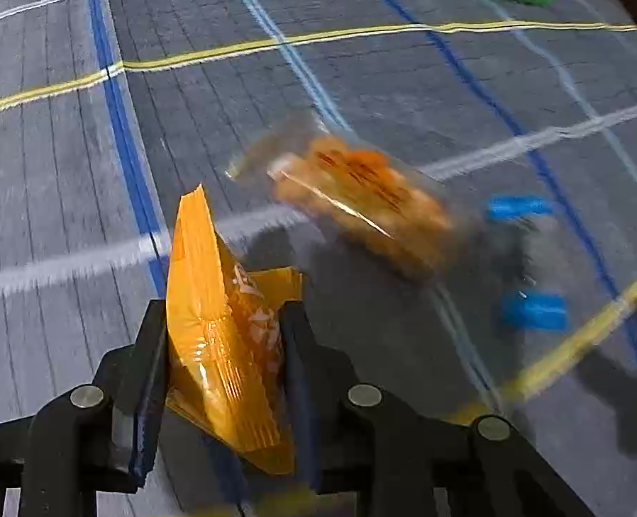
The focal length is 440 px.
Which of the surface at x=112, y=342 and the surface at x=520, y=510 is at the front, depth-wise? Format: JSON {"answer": "surface at x=520, y=510"}
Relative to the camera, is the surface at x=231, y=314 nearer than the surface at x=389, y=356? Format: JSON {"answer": true}
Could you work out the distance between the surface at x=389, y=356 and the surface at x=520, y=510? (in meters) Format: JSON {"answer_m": 0.108}
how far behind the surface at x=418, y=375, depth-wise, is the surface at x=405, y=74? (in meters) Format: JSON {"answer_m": 0.077}
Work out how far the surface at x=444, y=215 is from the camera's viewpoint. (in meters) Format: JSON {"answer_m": 0.178}
